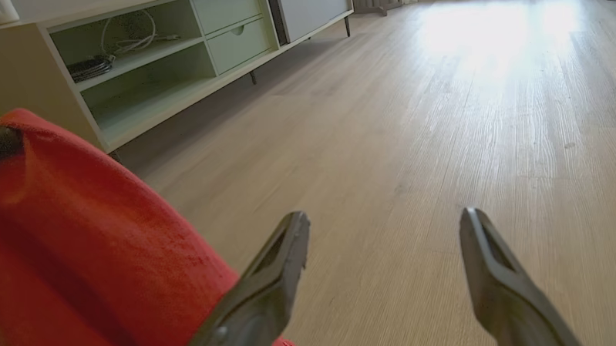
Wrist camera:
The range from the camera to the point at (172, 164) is 1.43m.
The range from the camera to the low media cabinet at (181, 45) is 1.43m.
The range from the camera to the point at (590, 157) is 0.88m.
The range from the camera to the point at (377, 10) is 3.25m.
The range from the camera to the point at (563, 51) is 1.57m.
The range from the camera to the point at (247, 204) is 1.09m.
